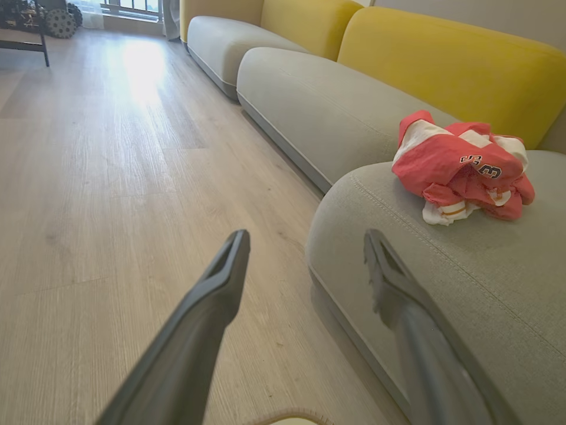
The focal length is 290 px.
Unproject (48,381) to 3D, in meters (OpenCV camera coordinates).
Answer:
(-0.382, 0.276, 0.500)

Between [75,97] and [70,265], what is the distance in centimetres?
116.0

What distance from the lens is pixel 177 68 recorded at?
221.7 cm

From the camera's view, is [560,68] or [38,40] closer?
[560,68]

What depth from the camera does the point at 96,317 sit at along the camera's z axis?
60.2cm

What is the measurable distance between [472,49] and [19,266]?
1567 mm

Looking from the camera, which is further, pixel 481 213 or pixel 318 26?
pixel 318 26

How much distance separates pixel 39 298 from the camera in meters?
0.614

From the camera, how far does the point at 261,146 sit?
1367 mm

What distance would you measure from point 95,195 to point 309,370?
77.5cm

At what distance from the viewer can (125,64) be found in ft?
6.832

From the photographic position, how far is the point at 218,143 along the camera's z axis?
1.313 meters

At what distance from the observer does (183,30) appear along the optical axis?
104.00 inches

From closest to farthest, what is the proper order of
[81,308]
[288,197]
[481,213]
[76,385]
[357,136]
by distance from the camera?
[481,213] < [76,385] < [81,308] < [357,136] < [288,197]

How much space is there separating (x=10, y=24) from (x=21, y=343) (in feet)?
10.094

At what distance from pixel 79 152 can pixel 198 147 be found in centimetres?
40.8

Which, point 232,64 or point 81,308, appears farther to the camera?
point 232,64

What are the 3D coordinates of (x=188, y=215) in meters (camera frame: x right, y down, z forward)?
(-0.280, 0.007, 0.891)

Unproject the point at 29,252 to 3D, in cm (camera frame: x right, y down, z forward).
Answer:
(-57.4, 9.0, 70.0)

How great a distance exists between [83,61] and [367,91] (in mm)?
1958

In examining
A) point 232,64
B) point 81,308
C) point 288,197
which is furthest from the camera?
point 232,64

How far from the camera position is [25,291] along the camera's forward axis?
620 mm

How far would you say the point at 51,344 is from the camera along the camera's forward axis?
0.548 meters
